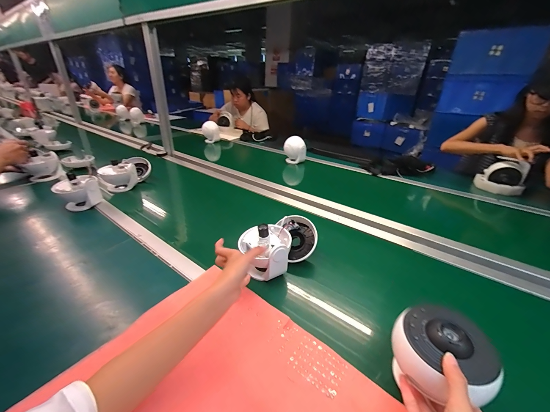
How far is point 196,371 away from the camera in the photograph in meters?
0.355

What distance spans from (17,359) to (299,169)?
1.158m

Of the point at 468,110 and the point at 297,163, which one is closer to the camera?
the point at 297,163

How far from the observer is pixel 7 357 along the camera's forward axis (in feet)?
1.241

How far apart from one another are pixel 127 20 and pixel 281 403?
1.399 meters

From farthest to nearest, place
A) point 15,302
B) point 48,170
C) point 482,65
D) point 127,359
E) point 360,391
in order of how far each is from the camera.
point 482,65 > point 48,170 > point 15,302 > point 360,391 > point 127,359

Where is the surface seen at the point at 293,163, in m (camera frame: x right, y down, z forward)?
(0.099, -0.225, 1.288)

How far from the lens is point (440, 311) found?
34.1 cm

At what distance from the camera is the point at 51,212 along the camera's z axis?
78.6 cm

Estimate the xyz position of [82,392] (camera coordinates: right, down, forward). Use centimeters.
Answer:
(-21.0, 20.3, 26.3)

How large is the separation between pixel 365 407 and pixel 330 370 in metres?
0.059

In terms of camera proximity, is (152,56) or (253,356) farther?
(152,56)

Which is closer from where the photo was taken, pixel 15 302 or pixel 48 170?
pixel 15 302

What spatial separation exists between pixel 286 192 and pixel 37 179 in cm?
98.3

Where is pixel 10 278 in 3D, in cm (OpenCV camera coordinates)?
(-56.9, 15.6, 51.9)

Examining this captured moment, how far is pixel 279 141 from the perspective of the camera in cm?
176.1

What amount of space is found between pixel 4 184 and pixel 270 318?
1.183m

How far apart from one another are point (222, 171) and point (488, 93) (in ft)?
6.586

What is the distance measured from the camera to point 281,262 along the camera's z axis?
0.510 meters

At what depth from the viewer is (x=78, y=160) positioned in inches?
42.21

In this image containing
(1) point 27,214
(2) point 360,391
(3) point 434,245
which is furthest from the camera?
(1) point 27,214

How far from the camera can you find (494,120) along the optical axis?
119.7 cm

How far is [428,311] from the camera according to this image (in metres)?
0.346
